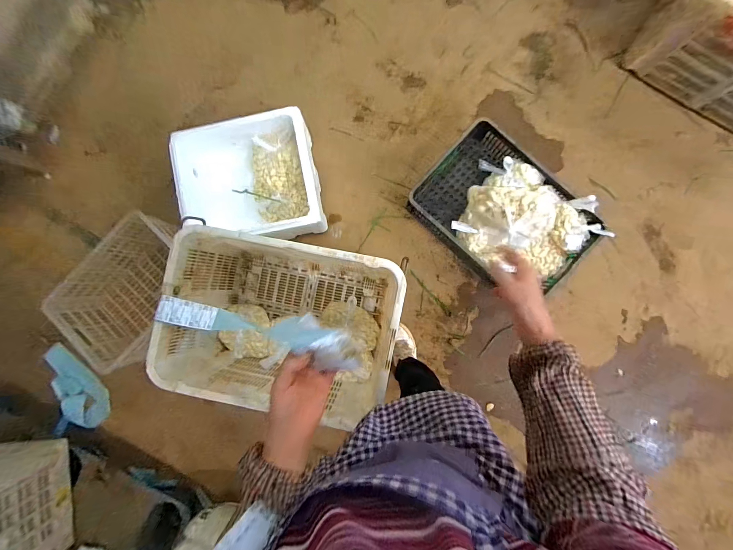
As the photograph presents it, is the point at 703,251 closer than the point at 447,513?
No

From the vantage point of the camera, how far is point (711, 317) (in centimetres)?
123.8

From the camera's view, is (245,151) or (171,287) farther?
(245,151)

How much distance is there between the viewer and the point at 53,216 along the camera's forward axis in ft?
5.846

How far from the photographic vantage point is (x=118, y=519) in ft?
3.905

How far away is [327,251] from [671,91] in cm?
147.8

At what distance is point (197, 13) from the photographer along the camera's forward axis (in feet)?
5.060

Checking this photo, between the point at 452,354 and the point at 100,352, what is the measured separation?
4.807ft

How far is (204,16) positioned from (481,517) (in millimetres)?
2133

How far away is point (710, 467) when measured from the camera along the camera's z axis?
1.201 metres

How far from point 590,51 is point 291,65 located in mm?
1252

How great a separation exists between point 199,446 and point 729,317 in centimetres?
211.7

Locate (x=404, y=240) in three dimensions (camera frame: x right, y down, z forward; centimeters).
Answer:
(15.6, -14.2, 131.4)

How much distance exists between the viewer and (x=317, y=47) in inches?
55.15

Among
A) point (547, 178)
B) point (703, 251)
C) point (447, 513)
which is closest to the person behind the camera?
point (447, 513)

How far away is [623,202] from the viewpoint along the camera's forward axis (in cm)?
129.0

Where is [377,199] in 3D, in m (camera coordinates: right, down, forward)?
(0.046, -0.321, 1.351)

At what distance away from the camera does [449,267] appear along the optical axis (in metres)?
1.290

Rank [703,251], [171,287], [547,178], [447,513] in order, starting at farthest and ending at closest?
[703,251]
[547,178]
[171,287]
[447,513]

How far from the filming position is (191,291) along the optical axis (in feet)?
3.587

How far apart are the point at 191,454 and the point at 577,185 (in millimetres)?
1879

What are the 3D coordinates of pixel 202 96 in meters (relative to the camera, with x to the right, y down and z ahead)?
(-0.728, -0.794, 1.410)

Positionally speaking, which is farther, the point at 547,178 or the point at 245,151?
the point at 245,151
